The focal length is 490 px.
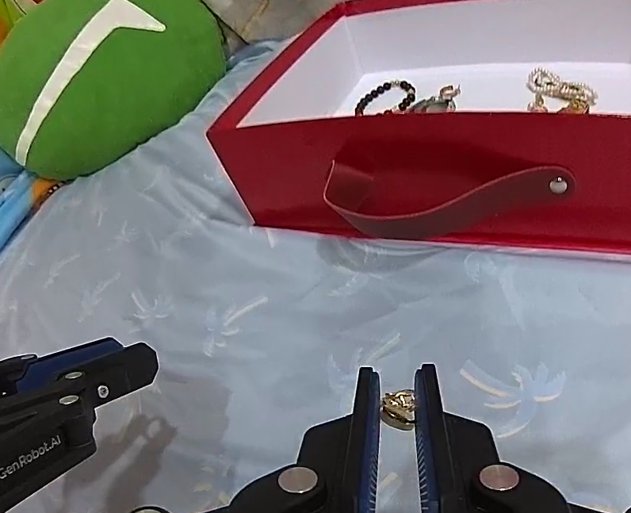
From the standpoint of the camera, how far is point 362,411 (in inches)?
4.00

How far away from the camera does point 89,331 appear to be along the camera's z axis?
368 mm

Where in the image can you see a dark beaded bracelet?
(386, 96)

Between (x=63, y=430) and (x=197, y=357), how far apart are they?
7.12 inches

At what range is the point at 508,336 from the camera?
0.234m

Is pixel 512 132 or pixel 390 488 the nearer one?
pixel 390 488

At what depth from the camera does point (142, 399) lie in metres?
0.296

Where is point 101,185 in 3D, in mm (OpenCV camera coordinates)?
(-274, -89, 577)

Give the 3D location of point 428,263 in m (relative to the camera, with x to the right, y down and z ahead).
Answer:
(0.065, 0.004, 0.278)

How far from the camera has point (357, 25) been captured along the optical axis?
1.531ft

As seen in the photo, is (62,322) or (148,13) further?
(148,13)

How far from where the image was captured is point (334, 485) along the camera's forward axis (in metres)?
0.081

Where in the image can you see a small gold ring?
(396, 407)

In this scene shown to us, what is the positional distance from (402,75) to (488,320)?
32.2cm

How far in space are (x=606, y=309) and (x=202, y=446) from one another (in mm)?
229

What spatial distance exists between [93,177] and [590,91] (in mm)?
588

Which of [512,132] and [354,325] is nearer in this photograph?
[512,132]

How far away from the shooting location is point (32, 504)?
263 millimetres

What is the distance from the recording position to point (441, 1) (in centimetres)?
41.1
